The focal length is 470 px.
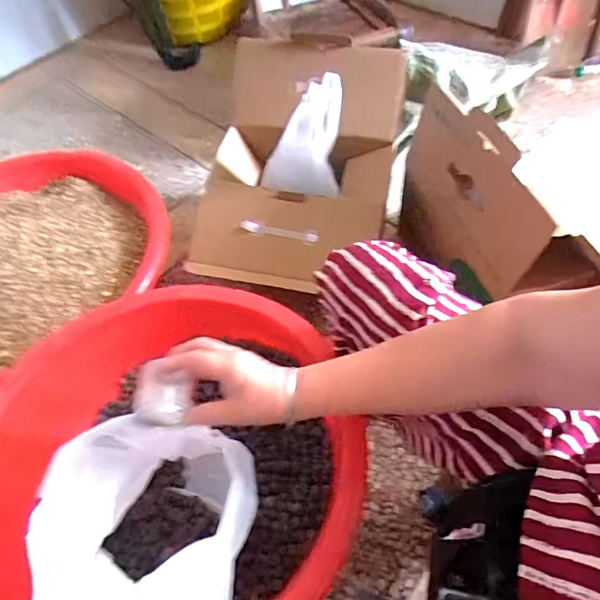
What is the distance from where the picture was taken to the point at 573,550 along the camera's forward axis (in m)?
0.302

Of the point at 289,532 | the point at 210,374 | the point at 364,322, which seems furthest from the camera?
the point at 289,532

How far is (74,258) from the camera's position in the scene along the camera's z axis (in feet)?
3.073

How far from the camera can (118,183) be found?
3.472ft

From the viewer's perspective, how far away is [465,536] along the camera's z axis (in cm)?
37.2

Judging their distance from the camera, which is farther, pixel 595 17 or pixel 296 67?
pixel 595 17

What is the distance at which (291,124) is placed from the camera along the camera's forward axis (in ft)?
3.003

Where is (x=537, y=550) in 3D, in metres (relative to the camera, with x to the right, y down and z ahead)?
(0.164, 0.172, 0.320)

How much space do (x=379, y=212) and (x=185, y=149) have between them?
0.746 m

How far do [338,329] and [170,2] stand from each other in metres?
1.590

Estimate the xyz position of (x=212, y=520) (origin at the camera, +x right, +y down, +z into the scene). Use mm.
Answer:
(-108, 274, 585)

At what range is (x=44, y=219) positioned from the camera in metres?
0.984

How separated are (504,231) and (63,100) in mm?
1466

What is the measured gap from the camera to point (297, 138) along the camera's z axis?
0.946 metres

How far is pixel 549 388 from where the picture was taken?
1.175 feet

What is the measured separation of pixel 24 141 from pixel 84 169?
24.59 inches

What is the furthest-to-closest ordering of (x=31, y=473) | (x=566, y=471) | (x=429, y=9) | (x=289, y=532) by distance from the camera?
(x=429, y=9) → (x=31, y=473) → (x=289, y=532) → (x=566, y=471)

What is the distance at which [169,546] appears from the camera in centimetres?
56.9

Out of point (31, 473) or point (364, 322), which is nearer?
point (364, 322)

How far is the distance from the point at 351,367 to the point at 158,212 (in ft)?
2.422

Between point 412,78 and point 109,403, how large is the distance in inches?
38.07

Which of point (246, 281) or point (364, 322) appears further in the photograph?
point (246, 281)

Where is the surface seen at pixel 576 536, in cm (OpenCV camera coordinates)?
(18.2, 15.5, 30.5)
